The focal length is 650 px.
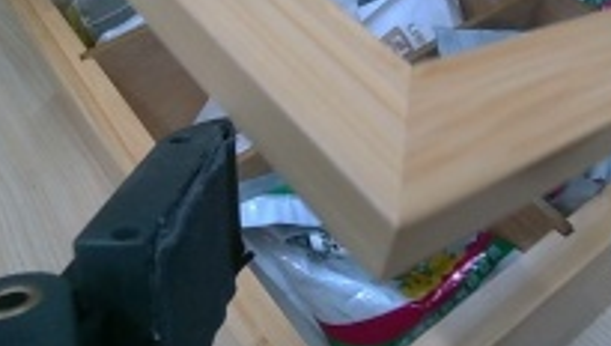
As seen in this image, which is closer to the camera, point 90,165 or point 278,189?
point 278,189

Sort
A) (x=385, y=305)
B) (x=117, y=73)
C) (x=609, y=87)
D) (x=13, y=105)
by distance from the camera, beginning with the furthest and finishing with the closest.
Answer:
(x=13, y=105) > (x=117, y=73) > (x=385, y=305) > (x=609, y=87)

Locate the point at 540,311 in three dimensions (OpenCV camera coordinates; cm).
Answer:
(5.7, 3.3, 15.4)

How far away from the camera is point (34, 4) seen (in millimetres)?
233

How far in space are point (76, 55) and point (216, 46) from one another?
5.07 inches

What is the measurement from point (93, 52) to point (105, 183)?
0.253 ft

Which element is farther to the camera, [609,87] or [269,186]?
[269,186]

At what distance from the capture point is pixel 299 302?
17.8 cm

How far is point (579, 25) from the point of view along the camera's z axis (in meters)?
0.142

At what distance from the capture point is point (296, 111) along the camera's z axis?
0.093 meters

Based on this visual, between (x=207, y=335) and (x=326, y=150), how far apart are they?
1.09 inches

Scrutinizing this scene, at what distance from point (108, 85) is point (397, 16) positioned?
103mm

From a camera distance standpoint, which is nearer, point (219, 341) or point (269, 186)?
point (269, 186)

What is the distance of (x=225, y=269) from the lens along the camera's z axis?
0.090m

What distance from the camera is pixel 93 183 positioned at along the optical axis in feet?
0.910

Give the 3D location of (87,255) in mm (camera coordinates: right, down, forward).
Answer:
(-21, 8, 68)

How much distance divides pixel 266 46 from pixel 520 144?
0.042 meters

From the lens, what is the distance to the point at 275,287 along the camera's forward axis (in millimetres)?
177

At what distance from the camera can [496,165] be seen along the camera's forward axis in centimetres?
9.1

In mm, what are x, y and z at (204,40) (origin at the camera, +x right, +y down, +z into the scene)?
(-16, -22, 106)

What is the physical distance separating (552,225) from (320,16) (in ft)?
0.280

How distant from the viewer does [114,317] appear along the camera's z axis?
0.070 meters

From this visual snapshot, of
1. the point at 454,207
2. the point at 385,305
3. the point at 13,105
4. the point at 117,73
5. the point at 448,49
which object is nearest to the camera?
the point at 454,207
